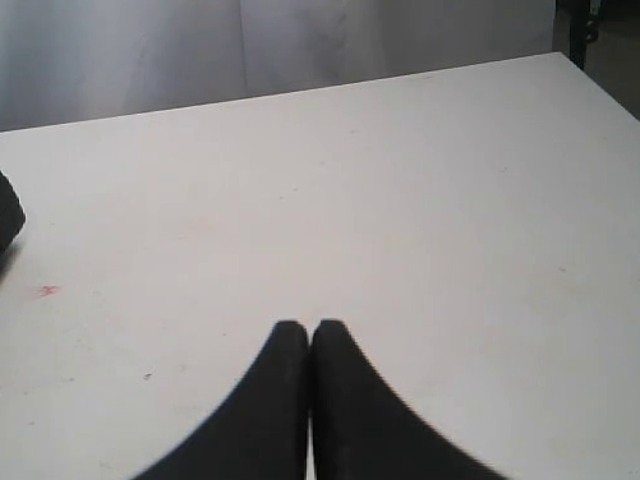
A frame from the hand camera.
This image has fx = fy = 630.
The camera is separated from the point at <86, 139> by 629mm.
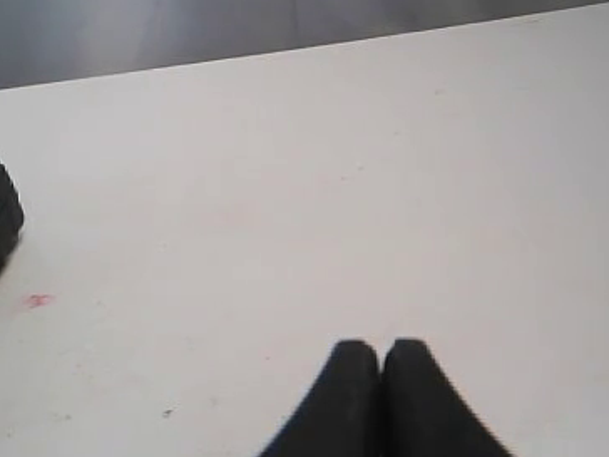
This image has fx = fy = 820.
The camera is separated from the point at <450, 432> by 87mm.
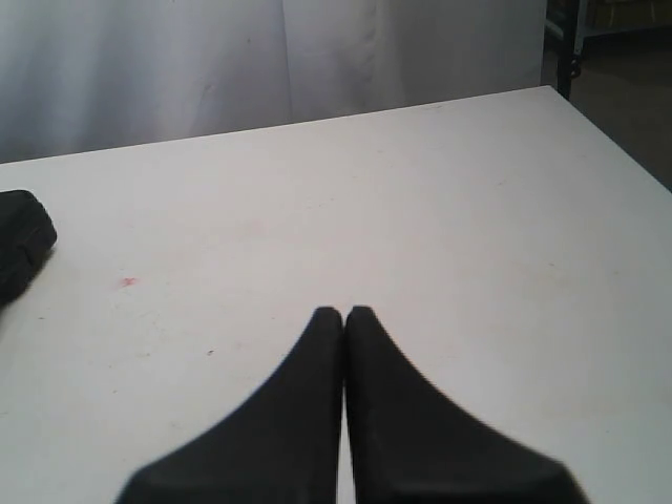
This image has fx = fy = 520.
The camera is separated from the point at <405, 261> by 421mm.
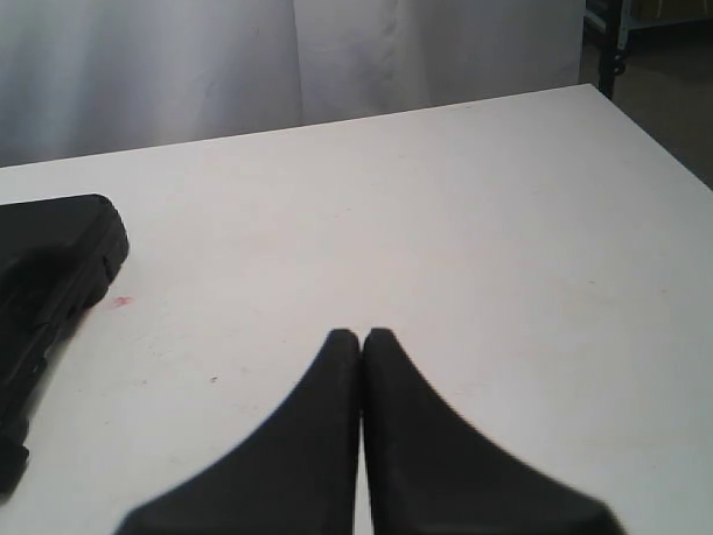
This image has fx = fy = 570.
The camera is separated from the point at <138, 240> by 512mm.
